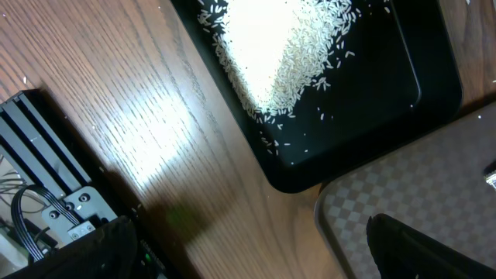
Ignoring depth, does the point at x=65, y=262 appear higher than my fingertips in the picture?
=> no
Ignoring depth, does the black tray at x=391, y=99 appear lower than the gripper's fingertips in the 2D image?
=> no
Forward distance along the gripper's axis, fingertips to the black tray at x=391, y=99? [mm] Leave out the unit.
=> 175
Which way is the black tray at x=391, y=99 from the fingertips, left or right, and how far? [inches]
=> right 5.6
